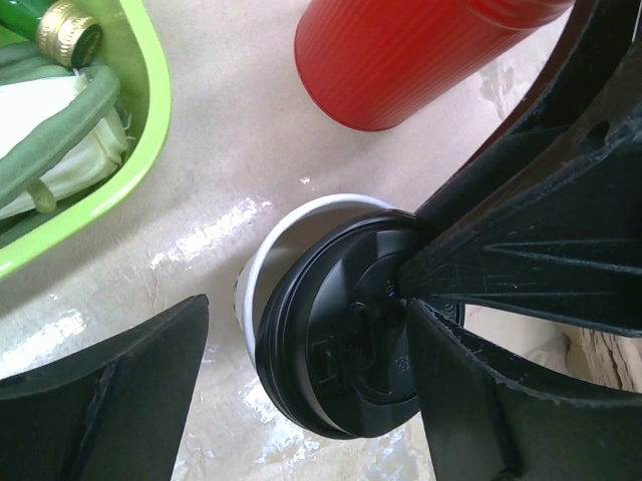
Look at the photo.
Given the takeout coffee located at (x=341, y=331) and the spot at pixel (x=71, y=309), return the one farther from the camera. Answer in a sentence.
The spot at pixel (x=71, y=309) is the farther one.

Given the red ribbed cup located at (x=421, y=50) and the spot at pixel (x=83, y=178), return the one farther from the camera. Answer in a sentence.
The red ribbed cup located at (x=421, y=50) is the farther one.

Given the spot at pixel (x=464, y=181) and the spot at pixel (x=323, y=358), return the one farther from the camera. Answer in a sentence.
The spot at pixel (x=464, y=181) is the farther one.

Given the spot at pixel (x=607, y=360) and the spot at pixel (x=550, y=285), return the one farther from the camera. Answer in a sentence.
The spot at pixel (x=607, y=360) is the farther one.

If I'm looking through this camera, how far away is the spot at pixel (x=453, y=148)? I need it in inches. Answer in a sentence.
I'd estimate 12.5 in.

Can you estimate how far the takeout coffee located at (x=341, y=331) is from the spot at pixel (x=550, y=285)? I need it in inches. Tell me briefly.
Roughly 2.8 in in a straight line.

